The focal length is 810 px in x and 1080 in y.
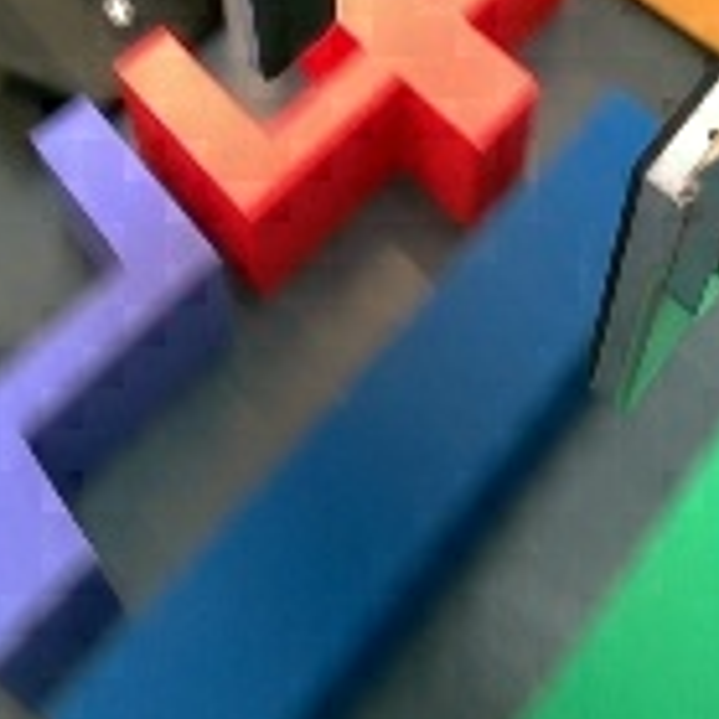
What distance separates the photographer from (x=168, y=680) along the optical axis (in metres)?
0.173

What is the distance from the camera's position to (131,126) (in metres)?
0.293

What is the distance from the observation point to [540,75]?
29.8cm

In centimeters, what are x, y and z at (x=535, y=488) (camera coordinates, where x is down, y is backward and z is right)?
(2.8, -22.7, 5.0)

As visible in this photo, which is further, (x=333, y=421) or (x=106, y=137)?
(x=106, y=137)

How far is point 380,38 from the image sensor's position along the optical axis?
0.264 meters

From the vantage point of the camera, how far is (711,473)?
187 millimetres

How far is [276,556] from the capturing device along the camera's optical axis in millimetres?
183

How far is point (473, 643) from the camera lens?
21.0 cm

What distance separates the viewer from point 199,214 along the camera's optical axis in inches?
10.56

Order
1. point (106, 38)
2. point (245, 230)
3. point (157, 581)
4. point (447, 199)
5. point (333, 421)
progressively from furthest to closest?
point (106, 38) > point (447, 199) > point (245, 230) > point (157, 581) > point (333, 421)

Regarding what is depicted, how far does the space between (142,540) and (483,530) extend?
0.094 meters

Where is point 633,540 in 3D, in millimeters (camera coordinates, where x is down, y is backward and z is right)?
(38, -219, 76)

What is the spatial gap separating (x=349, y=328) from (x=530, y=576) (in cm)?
8.0

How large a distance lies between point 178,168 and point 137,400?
62 millimetres

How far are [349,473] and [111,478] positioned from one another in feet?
0.266

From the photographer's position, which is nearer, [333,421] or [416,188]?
[333,421]

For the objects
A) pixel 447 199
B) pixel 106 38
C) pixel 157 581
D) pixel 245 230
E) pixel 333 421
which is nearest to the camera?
pixel 333 421

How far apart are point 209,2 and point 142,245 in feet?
0.340

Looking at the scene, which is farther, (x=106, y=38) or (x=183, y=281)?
(x=106, y=38)

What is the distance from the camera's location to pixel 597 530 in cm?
22.1

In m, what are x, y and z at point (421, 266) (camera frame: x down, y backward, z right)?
(-0.023, -0.262, 0.020)

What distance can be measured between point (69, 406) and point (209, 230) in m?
0.071
